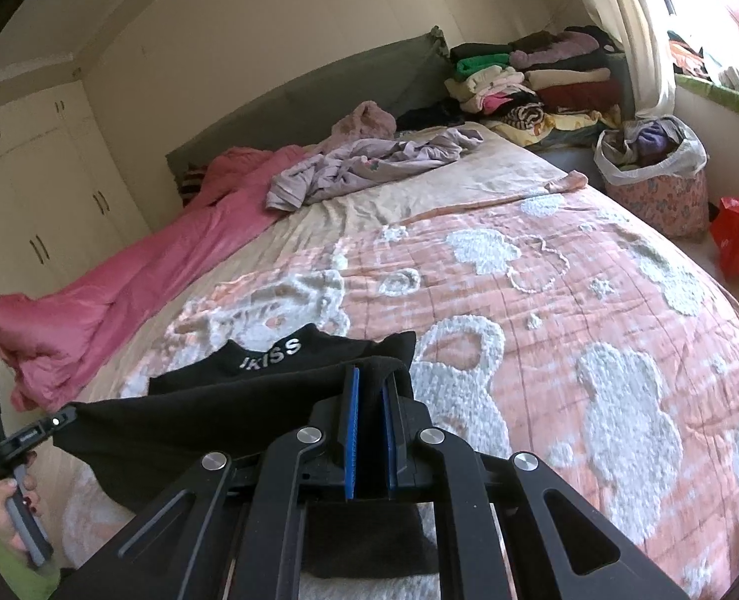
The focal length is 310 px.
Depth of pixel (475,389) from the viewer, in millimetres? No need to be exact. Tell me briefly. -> Roughly 242 millimetres.
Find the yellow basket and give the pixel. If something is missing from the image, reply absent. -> absent
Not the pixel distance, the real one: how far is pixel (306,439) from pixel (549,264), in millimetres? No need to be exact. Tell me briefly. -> About 359 millimetres, straight-line.
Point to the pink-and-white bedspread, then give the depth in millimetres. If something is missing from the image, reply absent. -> (570,322), 253 millimetres
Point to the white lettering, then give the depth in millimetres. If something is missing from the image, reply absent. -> (291,347), 359 millimetres
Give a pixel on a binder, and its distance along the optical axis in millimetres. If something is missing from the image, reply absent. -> absent
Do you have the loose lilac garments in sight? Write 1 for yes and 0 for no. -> 1
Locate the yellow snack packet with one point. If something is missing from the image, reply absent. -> absent
